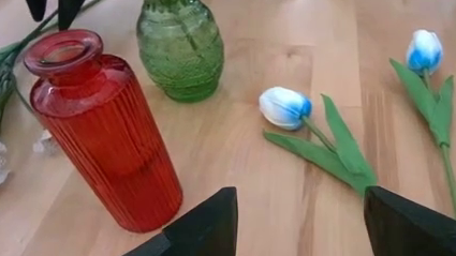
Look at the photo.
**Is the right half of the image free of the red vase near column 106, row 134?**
Yes

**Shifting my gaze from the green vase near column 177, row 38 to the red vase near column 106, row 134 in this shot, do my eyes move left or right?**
Left

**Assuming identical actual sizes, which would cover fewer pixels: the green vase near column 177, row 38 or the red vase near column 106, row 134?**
The green vase

